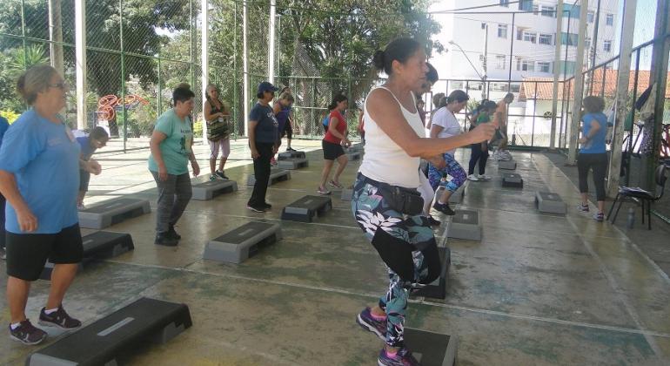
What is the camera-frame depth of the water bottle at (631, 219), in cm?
715.2
